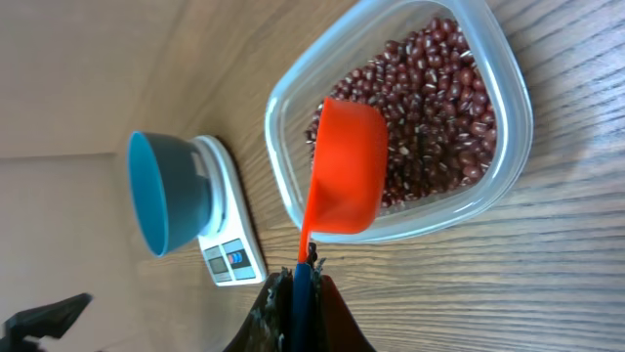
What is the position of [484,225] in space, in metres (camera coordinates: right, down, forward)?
(0.110, 0.032, 0.198)

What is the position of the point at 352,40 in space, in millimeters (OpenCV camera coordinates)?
(24, -76, 179)

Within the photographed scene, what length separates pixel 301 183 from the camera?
0.773 feet

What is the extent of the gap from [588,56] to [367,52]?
109 millimetres

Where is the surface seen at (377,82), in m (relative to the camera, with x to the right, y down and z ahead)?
(0.043, -0.059, 0.202)

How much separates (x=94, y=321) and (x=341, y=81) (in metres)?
1.145

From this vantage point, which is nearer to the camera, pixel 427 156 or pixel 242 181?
pixel 427 156

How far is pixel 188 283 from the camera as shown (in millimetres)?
659

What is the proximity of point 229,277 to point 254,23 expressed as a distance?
33.9 cm

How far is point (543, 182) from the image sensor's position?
0.172 metres

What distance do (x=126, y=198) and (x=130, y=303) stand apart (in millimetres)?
357

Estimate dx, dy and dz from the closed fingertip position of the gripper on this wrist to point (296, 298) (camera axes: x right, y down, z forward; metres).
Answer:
(-0.003, -0.005, -0.018)

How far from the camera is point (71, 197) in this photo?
99.5 centimetres

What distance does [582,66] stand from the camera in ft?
0.508

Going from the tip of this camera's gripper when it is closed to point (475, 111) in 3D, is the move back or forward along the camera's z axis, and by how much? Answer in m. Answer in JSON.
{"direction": "forward", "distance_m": 0.058}

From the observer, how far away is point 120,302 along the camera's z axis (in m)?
1.030

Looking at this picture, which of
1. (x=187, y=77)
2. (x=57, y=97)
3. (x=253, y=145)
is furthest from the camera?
(x=57, y=97)

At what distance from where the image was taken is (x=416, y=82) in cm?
18.1

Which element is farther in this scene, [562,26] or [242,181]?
[242,181]

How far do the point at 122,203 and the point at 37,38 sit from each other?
675 millimetres

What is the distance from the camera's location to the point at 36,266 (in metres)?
0.911

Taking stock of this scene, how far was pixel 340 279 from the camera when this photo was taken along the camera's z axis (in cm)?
30.6

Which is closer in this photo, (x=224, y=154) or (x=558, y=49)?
(x=558, y=49)

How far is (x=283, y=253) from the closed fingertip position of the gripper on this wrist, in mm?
287

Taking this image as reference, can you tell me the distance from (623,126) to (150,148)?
39.4 centimetres

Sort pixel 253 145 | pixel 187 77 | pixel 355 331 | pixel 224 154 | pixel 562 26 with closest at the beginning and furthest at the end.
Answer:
pixel 355 331 → pixel 562 26 → pixel 253 145 → pixel 224 154 → pixel 187 77

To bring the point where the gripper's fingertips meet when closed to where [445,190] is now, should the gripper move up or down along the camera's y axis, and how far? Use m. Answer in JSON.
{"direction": "up", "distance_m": 0.026}
